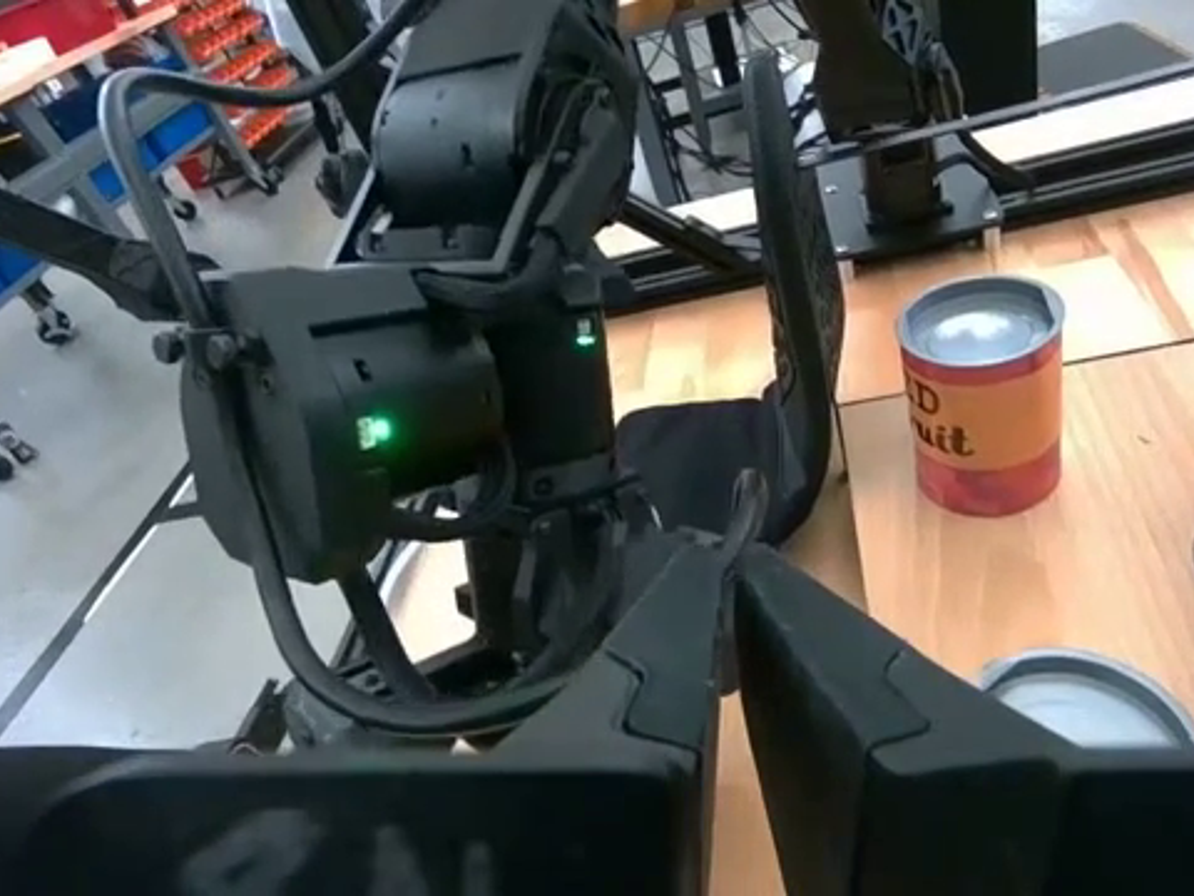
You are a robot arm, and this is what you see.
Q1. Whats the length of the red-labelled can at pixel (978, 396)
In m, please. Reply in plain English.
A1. Tip to tip, the red-labelled can at pixel (978, 396) measures about 0.104 meters.

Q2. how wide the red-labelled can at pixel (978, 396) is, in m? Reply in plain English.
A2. Edge to edge, the red-labelled can at pixel (978, 396) spans 0.060 meters.

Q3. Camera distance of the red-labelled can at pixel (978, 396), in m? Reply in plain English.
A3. The distance from the camera to the red-labelled can at pixel (978, 396) is 0.314 meters.

